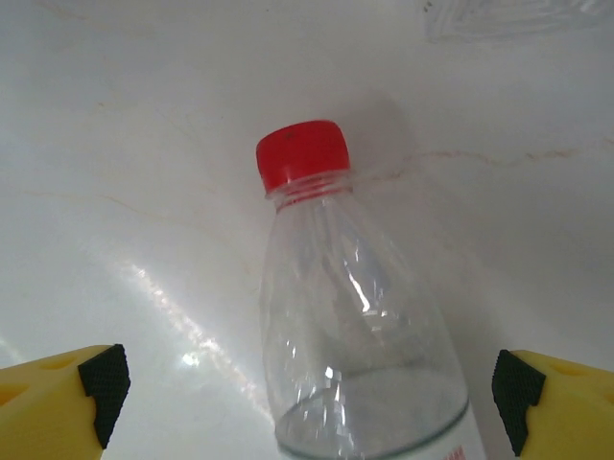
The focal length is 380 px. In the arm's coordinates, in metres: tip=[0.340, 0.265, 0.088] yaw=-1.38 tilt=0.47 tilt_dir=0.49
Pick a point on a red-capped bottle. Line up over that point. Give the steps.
Red-capped bottle: pixel (361, 326)
Going straight down, the gripper lands at: (332, 306)
Offset right in the picture ≈ 0.012 m
Offset up in the picture ≈ -0.007 m
Picture right, in the arm's axes = (cos(yaw), sin(yaw)) = (cos(-1.38), sin(-1.38)) = (0.190, -0.982)
Picture up, in the arm's axes = (-sin(yaw), cos(yaw)) = (0.982, 0.190)
Move = offset right × picture right + offset up × picture up = 0.012 × (0.190, -0.982) + (-0.007) × (0.982, 0.190) = (-0.005, -0.013) m
New position = tip + move = (0.340, 0.265) + (-0.005, -0.013) = (0.335, 0.252) m
Distance to move = √((-0.005)² + (-0.013)²) = 0.014 m
Lined up already (within 0.02 m)? 0.014 < 0.02, so yes
